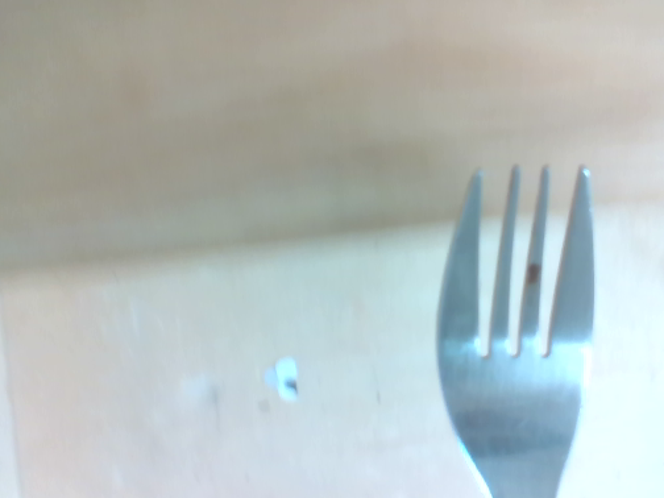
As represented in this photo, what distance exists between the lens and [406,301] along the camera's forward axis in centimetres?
35.0

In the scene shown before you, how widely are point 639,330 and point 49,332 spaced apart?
0.26m

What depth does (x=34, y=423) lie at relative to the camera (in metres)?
0.35

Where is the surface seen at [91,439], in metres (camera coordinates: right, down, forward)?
(-0.104, 0.082, 0.349)

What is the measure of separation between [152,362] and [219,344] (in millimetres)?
30

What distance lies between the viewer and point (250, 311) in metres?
0.35

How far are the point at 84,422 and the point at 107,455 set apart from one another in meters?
0.02

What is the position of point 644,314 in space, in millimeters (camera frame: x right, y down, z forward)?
(137, 29, 350)

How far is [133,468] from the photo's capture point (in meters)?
0.35

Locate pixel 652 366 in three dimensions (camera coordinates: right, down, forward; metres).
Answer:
(0.140, 0.051, 0.350)

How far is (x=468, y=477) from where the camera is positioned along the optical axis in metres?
0.35

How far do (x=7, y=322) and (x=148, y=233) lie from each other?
0.235 feet

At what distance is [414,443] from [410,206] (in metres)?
0.10

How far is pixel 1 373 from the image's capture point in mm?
349

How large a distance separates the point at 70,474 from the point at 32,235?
0.10m

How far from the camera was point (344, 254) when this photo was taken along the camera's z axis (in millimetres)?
351

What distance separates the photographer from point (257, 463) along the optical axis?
13.74 inches

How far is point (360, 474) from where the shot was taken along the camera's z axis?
34.9cm
